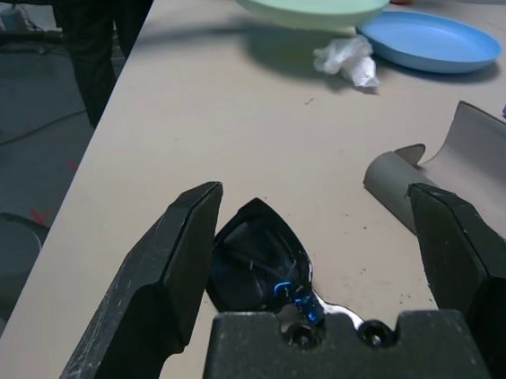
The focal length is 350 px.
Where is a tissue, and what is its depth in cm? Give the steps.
Pixel: (349, 58)
Edges: (317, 70), (373, 60)
Apparent span = √((373 − 317)² + (70 − 60)²) = 57 px
True span ≈ 5.9 cm
Distance from the camera = focal length × true span ÷ apparent span = 350 × 5.9 ÷ 57 = 36.2 cm
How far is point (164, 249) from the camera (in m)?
0.08
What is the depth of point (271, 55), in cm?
41.7
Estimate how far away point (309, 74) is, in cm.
38.6
